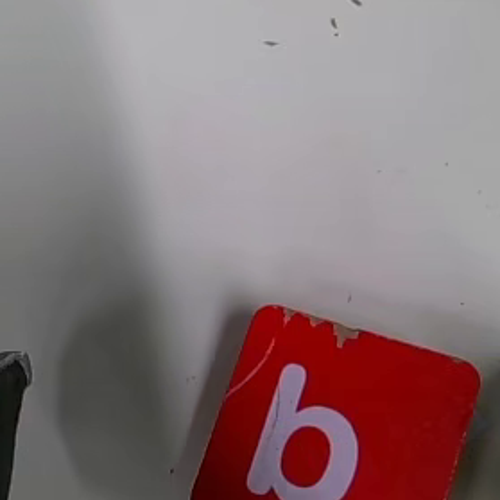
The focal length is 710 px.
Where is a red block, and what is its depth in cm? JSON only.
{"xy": [343, 422], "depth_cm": 9.1}
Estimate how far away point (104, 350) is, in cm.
11.4
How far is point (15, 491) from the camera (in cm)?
10.9
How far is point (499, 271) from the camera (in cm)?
10.5
